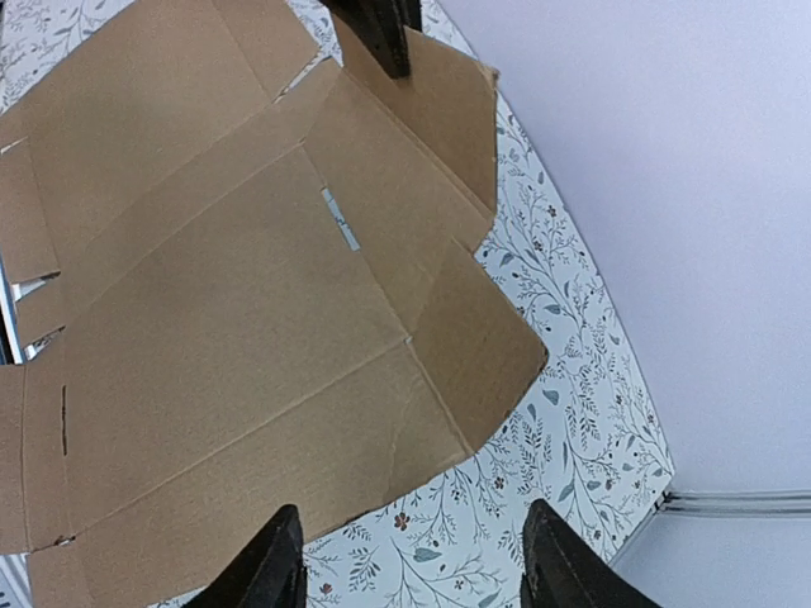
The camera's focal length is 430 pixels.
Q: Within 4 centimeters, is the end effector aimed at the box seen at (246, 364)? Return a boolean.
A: False
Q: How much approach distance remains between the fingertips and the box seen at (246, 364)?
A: 11.6 centimeters.
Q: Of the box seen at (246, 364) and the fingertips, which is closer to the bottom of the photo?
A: The fingertips.
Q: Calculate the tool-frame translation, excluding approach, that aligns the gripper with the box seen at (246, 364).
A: Left by 8.3 centimeters; down by 3.0 centimeters.
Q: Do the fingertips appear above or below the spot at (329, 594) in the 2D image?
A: Above.
